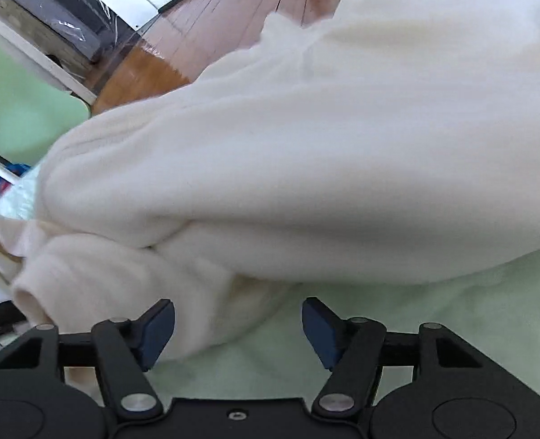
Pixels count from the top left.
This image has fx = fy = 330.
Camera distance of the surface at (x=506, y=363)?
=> 144 mm
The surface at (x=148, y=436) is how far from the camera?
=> 45 mm
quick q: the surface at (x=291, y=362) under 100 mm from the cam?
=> no
